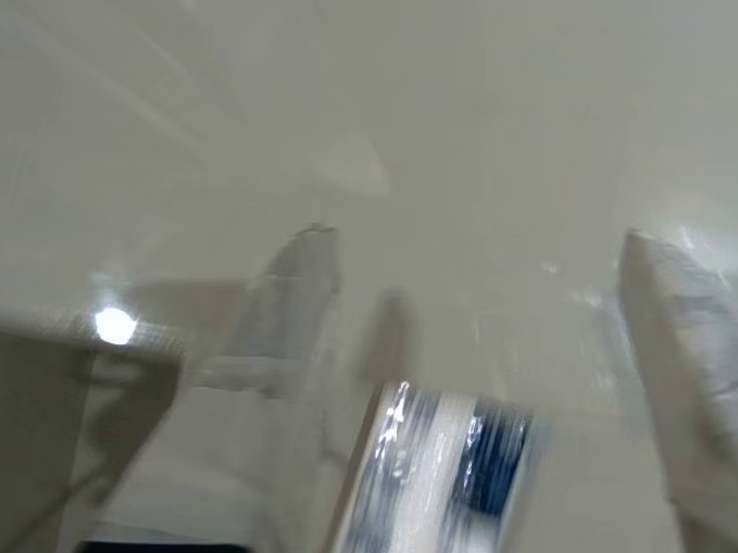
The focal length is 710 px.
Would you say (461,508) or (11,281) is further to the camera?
(461,508)

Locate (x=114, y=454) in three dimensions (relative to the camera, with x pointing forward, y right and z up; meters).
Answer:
(0.528, -0.184, -0.131)

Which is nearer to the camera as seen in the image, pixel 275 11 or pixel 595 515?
pixel 275 11

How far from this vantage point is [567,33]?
309 millimetres

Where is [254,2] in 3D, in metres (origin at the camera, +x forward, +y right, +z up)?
(0.325, -0.051, 0.124)

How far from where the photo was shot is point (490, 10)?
31.4 centimetres

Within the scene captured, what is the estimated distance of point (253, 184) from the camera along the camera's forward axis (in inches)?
12.59

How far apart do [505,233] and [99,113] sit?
19.1 centimetres

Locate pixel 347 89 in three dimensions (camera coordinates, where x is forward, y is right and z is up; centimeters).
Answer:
(31.8, -0.9, 8.3)

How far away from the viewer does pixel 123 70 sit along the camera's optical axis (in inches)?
12.93

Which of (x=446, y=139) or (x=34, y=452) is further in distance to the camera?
(x=34, y=452)

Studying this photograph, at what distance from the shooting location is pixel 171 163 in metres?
0.32

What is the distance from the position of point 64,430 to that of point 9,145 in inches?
9.24

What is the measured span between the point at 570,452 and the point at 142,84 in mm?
366

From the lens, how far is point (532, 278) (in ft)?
1.00

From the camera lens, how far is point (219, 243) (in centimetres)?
31.9

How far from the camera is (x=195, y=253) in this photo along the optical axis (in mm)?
320

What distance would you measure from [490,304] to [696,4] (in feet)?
0.53

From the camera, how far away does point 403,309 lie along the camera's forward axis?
30.8 centimetres

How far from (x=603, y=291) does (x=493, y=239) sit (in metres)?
0.05

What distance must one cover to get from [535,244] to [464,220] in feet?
0.11
